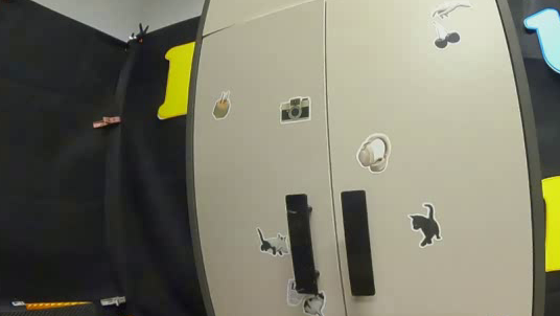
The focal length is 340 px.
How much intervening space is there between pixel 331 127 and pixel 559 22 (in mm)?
995

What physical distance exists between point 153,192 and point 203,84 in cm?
74.5

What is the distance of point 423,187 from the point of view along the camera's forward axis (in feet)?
1.26

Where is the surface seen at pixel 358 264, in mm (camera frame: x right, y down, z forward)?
(96, 156, 401)

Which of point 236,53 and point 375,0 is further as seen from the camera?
point 236,53

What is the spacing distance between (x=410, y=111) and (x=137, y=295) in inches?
48.17

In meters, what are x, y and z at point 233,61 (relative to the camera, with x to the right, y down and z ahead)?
(-0.088, -0.182, 0.545)

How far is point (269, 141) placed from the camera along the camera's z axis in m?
0.49

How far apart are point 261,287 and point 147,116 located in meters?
1.00

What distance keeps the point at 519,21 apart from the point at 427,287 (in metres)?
1.03

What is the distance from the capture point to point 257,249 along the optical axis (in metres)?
0.48

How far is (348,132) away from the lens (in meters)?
0.44

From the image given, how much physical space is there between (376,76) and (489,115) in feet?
0.54

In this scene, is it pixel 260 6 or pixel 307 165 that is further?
pixel 260 6

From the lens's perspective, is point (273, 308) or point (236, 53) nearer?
point (273, 308)

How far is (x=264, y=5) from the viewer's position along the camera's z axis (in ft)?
1.81

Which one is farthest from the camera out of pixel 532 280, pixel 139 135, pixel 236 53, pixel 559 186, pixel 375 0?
pixel 139 135

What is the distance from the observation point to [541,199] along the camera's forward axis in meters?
0.32

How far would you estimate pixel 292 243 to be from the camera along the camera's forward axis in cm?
43.6

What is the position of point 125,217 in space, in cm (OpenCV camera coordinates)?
(-61.7, 23.3, 118.0)

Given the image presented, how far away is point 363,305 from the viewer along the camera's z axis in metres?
0.41

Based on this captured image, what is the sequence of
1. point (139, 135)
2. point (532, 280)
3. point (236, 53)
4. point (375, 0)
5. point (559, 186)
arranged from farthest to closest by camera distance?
point (139, 135) → point (559, 186) → point (236, 53) → point (375, 0) → point (532, 280)

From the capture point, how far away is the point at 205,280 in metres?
0.52
